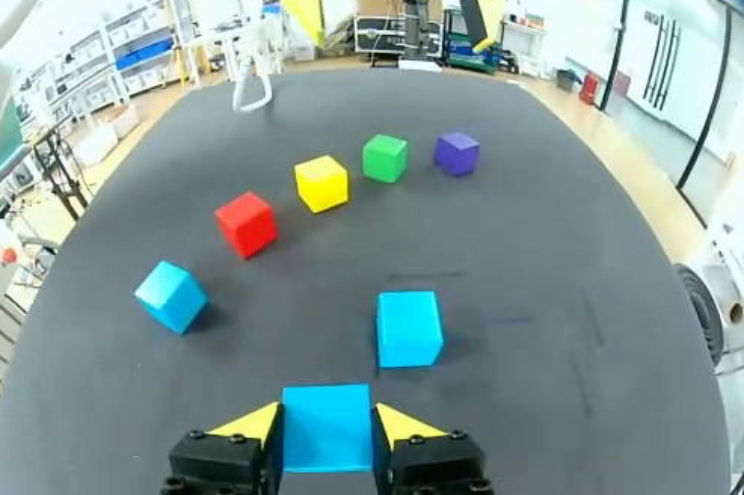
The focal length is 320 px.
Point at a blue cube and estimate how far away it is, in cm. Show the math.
Location: (408, 314)
Edge pixels: (407, 291), (412, 366)
Size in pixels = √((412 - 407)² + (366 - 291)²) = 75 px
Actual size ≈ 4.0 cm
Depth = focal length · actual size / size in pixels = 320 · 4.0 / 75 = 17.1 cm
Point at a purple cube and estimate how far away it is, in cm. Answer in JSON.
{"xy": [458, 151], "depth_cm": 25.2}
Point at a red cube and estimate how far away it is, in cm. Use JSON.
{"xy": [246, 221], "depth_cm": 20.3}
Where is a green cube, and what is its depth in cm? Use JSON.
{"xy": [384, 153], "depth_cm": 24.7}
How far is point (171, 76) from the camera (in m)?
3.140
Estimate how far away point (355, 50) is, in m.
2.879
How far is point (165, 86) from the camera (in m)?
3.182
